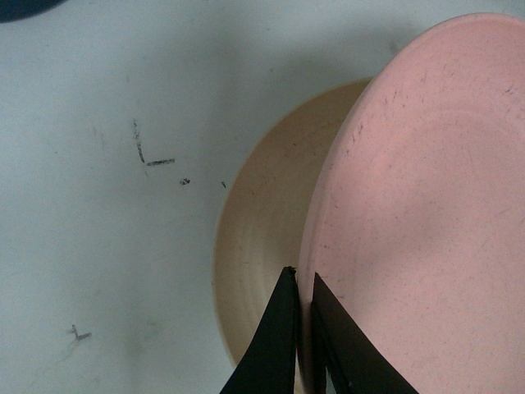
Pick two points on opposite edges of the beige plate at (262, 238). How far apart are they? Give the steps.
Actual span ≈ 14.9 cm
Opposite edges: (220, 333), (312, 98)
Span in the image = √((312 − 220)² + (333 − 98)²) = 252 px
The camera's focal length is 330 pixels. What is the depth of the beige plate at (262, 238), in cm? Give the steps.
Depth = focal length × actual span ÷ span in the image = 330 × 14.9 ÷ 252 = 19.5 cm
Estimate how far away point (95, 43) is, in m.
0.203
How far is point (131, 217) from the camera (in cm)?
19.2
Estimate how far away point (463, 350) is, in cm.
14.5
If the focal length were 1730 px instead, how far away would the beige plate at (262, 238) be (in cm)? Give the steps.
Depth = focal length × actual span ÷ span in the image = 1730 × 14.9 ÷ 252 = 102.3 cm
